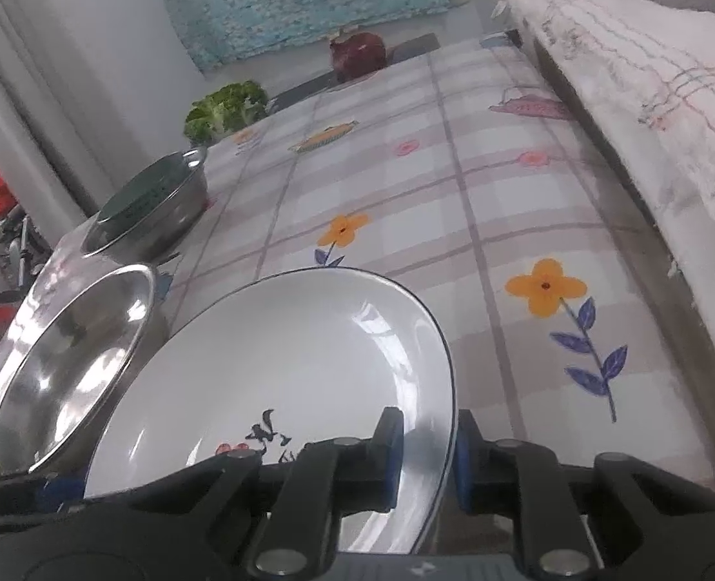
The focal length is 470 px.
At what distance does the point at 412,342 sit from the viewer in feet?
0.539

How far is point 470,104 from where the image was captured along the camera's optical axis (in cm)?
37.8

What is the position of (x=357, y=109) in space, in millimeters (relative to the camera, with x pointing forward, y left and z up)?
(488, 4, 191)

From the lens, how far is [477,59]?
0.470 meters

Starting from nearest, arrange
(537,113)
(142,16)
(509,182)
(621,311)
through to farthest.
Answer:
(621,311)
(509,182)
(537,113)
(142,16)

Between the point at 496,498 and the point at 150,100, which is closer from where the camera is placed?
the point at 496,498

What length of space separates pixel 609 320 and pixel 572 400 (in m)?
0.044

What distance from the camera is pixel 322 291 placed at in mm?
202

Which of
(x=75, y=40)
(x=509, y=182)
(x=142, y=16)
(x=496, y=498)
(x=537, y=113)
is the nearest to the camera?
(x=496, y=498)

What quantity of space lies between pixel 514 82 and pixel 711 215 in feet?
1.001

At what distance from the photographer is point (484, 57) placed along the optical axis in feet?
1.531

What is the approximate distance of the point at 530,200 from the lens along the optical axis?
0.831 feet

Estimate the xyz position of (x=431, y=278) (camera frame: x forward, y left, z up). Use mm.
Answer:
(239, -37, 6)

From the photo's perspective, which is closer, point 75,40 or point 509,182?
point 509,182

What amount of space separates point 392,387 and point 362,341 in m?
0.026

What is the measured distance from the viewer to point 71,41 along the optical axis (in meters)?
1.508

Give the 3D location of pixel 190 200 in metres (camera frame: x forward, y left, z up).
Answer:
(0.435, 0.160, 0.085)

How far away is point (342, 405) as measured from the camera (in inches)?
7.01

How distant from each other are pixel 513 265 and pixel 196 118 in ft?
2.558

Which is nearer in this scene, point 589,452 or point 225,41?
point 589,452

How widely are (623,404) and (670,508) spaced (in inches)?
3.88

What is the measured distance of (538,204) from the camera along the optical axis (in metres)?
0.249

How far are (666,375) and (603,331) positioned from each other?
0.107 ft
